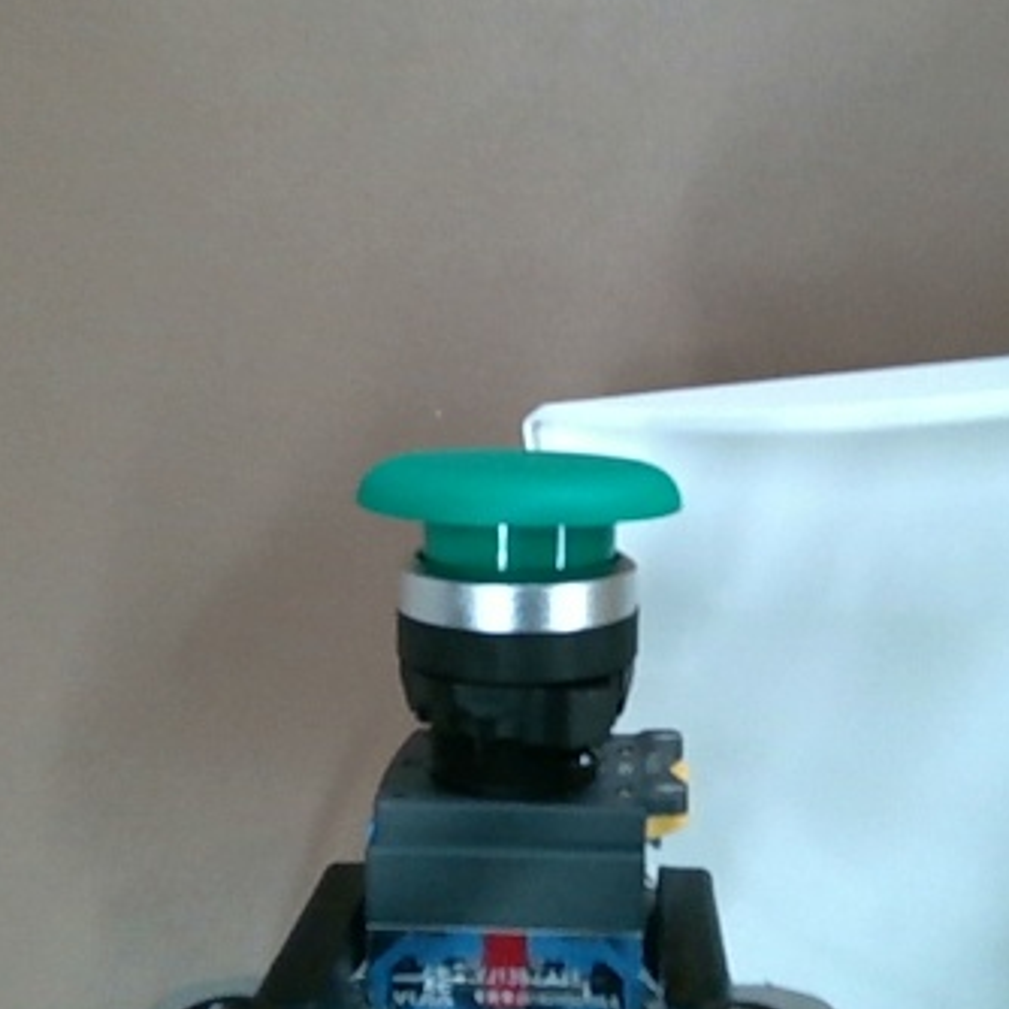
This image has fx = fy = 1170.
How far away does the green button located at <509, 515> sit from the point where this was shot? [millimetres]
138 millimetres
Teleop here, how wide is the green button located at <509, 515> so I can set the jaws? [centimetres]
1.6 centimetres
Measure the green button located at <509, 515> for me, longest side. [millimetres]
35 millimetres
